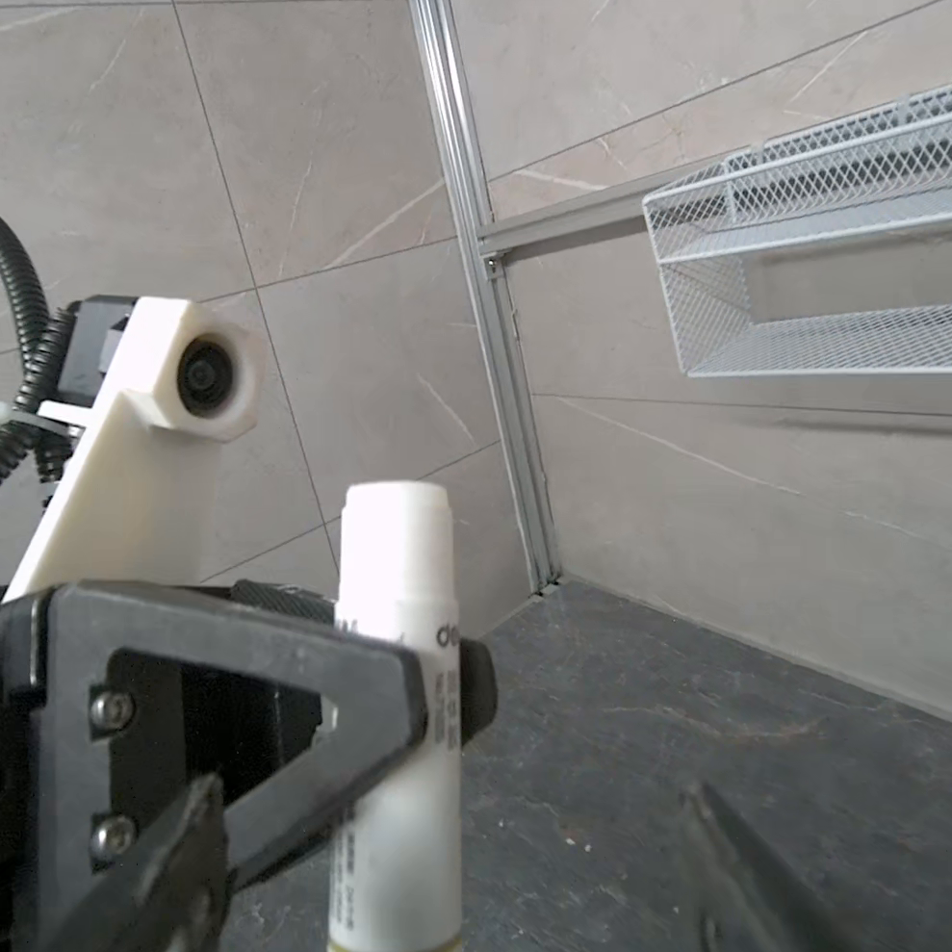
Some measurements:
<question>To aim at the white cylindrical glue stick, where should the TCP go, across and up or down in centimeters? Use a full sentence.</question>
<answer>Aiming the tool tip at the white cylindrical glue stick without moving forward requires 0.9 cm to the left and 2.8 cm down.</answer>
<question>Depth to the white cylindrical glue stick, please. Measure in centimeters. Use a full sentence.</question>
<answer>The picture puts the white cylindrical glue stick at a depth of 10.7 cm.</answer>
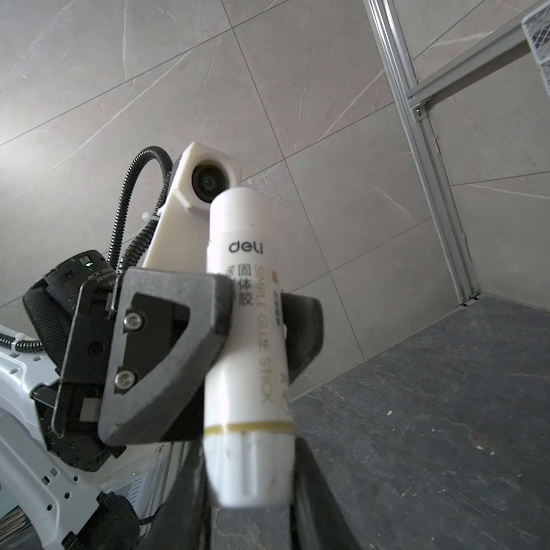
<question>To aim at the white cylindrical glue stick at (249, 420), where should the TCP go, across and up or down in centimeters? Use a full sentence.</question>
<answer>Aiming the tool tip at the white cylindrical glue stick without moving forward requires 0.0 cm to the right and 2.3 cm up.</answer>
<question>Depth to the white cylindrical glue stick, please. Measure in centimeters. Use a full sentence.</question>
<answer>The picture puts the white cylindrical glue stick at a depth of 7.7 cm.</answer>
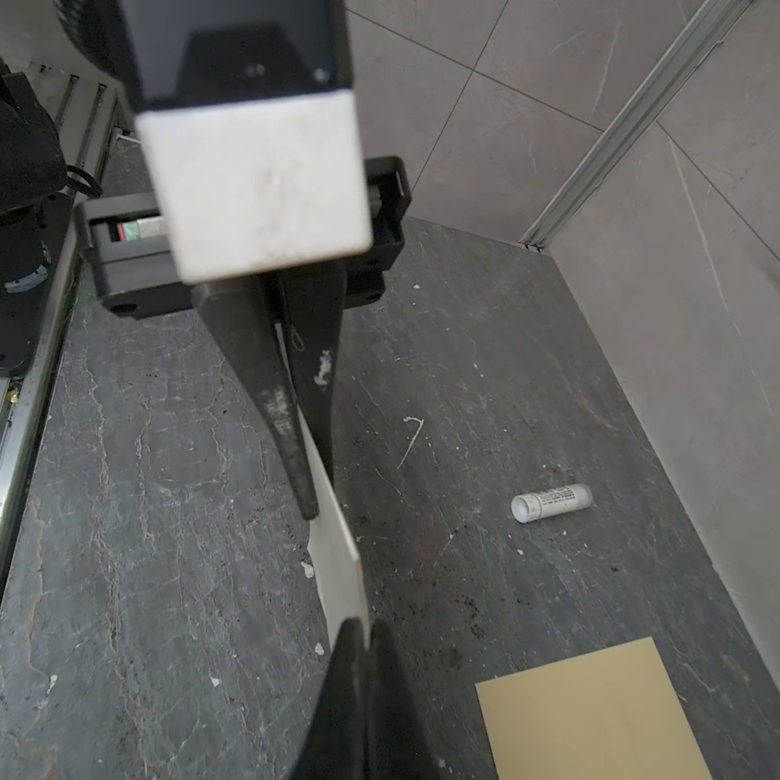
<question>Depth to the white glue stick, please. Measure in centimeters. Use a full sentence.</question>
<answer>The picture puts the white glue stick at a depth of 45.2 cm.</answer>
